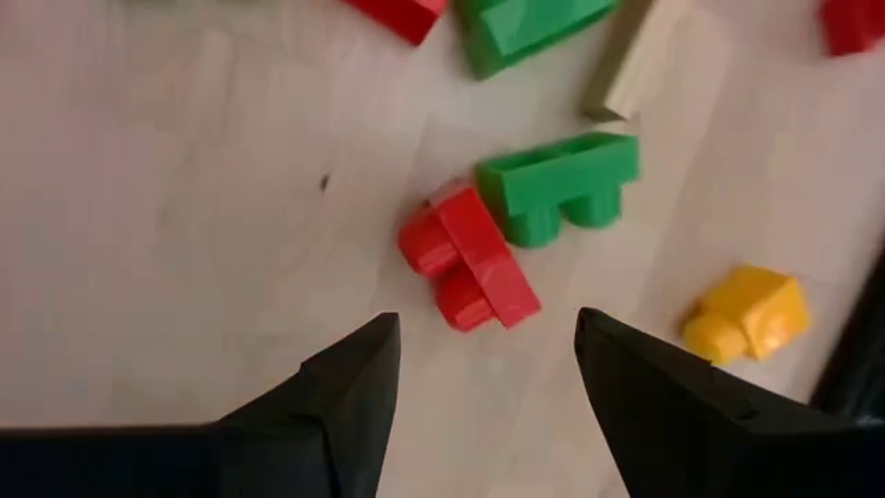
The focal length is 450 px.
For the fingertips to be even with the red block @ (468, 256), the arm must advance 7.9 cm.
